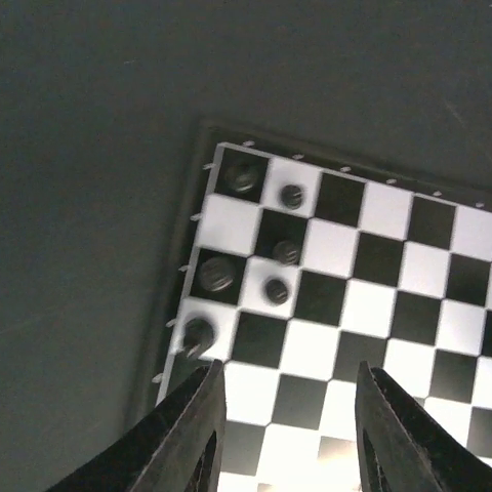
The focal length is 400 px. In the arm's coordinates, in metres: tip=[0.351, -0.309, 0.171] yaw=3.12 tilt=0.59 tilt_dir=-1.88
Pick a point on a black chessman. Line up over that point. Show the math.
Black chessman: at (216, 274)
Spot straight below the gripper: (246, 333)
Offset right in the image: about -0.018 m
Offset up in the image: about 0.035 m
Image right, in the arm's axes = (cos(yaw), sin(yaw)) = (cos(3.12), sin(3.12)) = (-1.000, 0.022)
Image up, in the arm's axes = (-sin(yaw), cos(yaw)) = (-0.022, -1.000)
Move = offset right * image right + offset up * image up = -0.018 * (-1.000, 0.022) + 0.035 * (-0.022, -1.000) = (0.017, -0.035) m
Goal = tip + move = (0.351, -0.309) + (0.017, -0.035) = (0.368, -0.344) m
Distance to move = sqrt(0.017^2 + (-0.035)^2) = 0.039 m
Lined up to begin with (within 0.02 m)? 0.039 >= 0.02, so no
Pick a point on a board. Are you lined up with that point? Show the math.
Board: at (444, 286)
Spot straight below the gripper: (246, 333)
Offset right in the image: about 0.127 m
Offset up in the image: about 0.029 m
Image right, in the arm's axes = (cos(yaw), sin(yaw)) = (cos(3.12), sin(3.12)) = (-1.000, 0.022)
Image up, in the arm's axes = (-sin(yaw), cos(yaw)) = (-0.022, -1.000)
Move = offset right * image right + offset up * image up = 0.127 * (-1.000, 0.022) + 0.029 * (-0.022, -1.000) = (-0.128, -0.026) m
Goal = tip + move = (0.351, -0.309) + (-0.128, -0.026) = (0.223, -0.335) m
Distance to move = sqrt((-0.128)^2 + (-0.026)^2) = 0.131 m
Lined up (within 0.02 m)? 0.131 >= 0.02, so no
